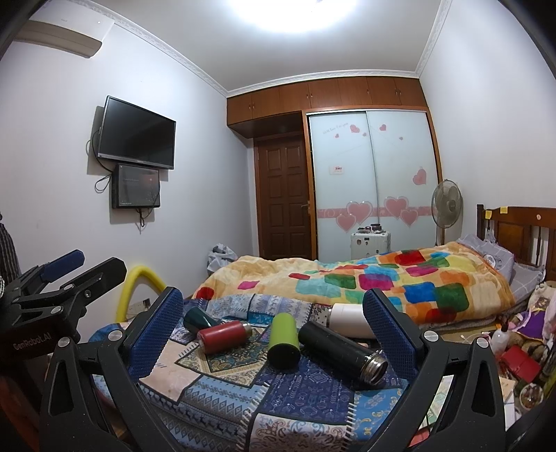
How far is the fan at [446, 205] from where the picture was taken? 1.389 m
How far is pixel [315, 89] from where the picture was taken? 2.133 m
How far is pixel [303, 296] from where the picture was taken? 0.769 m
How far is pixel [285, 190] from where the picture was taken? 3.033 m
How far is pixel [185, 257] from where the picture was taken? 1.803 m
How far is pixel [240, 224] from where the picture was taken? 2.884 m
